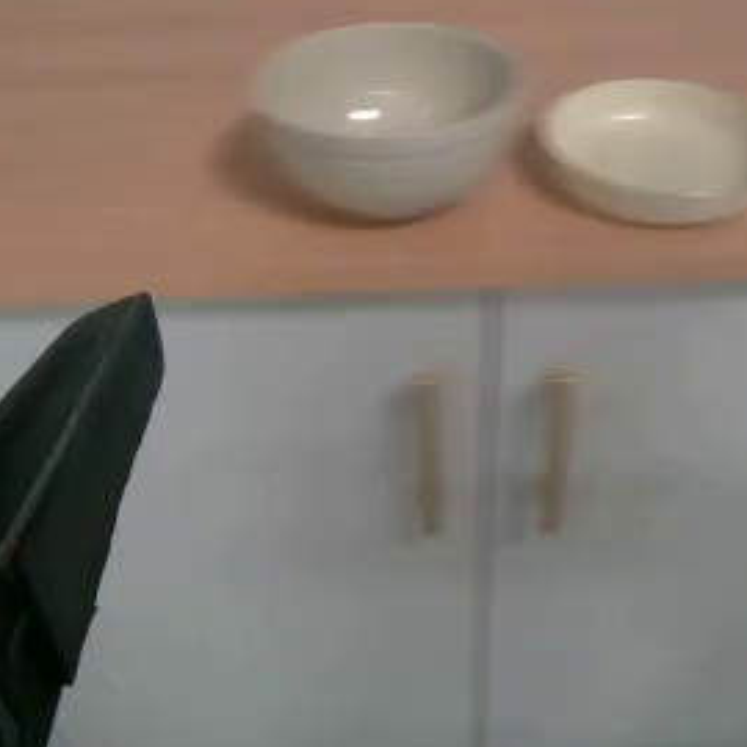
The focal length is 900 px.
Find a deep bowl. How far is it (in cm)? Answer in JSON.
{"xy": [388, 114], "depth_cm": 53.2}
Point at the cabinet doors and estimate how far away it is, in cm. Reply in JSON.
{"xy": [477, 477], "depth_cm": 59.7}
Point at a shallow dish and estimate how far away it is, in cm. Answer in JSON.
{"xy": [659, 145], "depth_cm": 54.7}
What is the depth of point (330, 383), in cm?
53.0
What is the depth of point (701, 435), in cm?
57.5
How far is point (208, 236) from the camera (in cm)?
47.3
